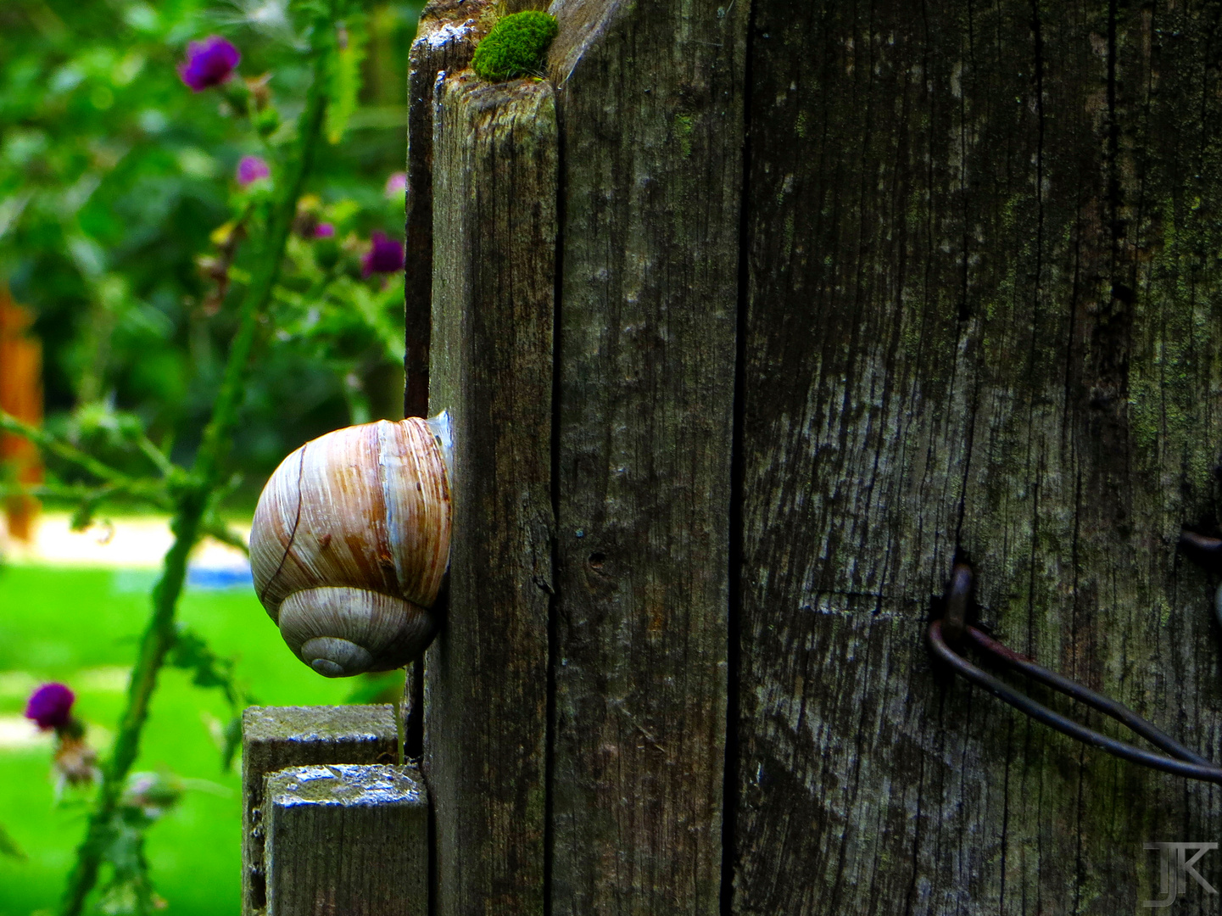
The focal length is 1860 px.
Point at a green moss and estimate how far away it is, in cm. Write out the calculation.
Location: (515, 46)
Edges: (477, 74), (555, 17)
Span in pixels = sqrt((555 - 477)**2 + (74 - 17)**2) = 97 px
Actual span ~ 1.5 cm
Depth = focal length * actual span / span in pixels = 1860 * 1.5 / 97 = 28.8 cm
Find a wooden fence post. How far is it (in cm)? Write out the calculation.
Location: (346, 841)
Edges: (264, 828), (428, 854)
Span in pixels = sqrt((428 - 264)**2 + (854 - 828)**2) = 166 px
Actual span ~ 2.6 cm
Depth = focal length * actual span / span in pixels = 1860 * 2.6 / 166 = 29.1 cm
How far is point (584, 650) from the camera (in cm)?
27.7
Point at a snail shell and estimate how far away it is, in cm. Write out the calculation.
Location: (356, 545)
Edges: (324, 673), (387, 421)
Span in pixels = sqrt((387 - 324)**2 + (673 - 421)**2) = 260 px
Actual span ~ 4.0 cm
Depth = focal length * actual span / span in pixels = 1860 * 4.0 / 260 = 28.6 cm
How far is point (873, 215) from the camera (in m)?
0.28
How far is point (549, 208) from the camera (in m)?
0.27
